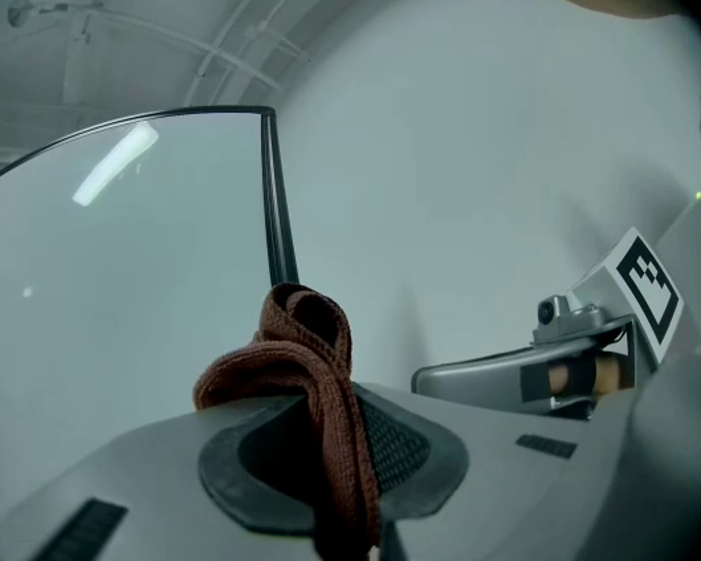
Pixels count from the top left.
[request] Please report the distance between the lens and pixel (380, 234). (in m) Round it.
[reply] approximately 0.50m
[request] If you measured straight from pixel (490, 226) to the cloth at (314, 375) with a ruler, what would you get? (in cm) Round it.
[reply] approximately 42cm
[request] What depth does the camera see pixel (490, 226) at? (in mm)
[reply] approximately 345mm
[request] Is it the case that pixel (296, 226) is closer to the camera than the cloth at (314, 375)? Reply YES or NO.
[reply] NO
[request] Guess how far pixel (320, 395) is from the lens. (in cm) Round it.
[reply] approximately 7cm
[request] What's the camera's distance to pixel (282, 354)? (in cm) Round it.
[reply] approximately 8cm
